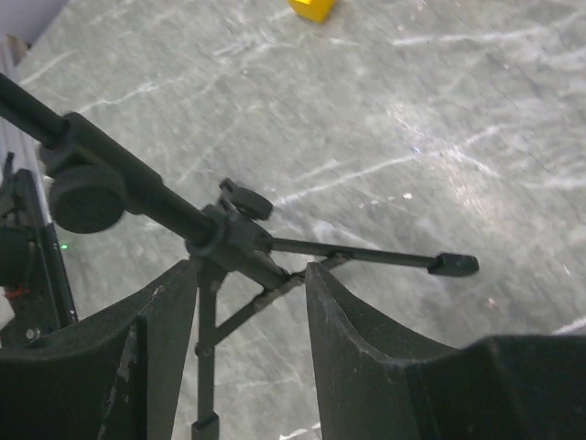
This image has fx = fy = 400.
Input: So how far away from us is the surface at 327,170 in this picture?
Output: 27.6 centimeters.
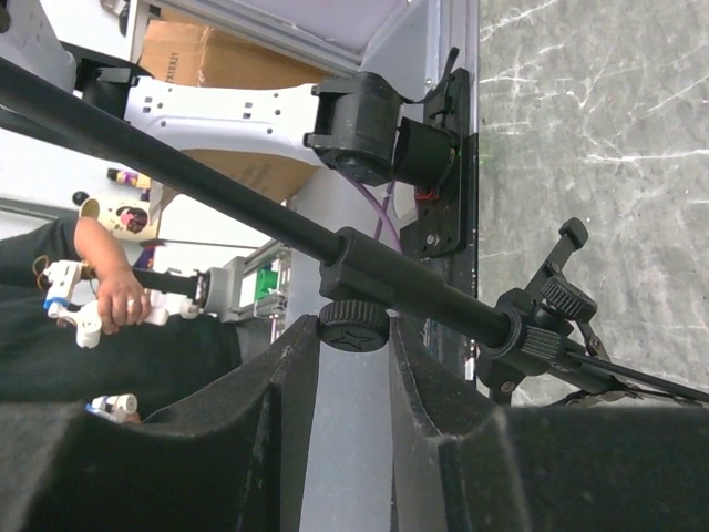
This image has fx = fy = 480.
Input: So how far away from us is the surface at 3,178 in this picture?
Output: 240.1 centimeters.
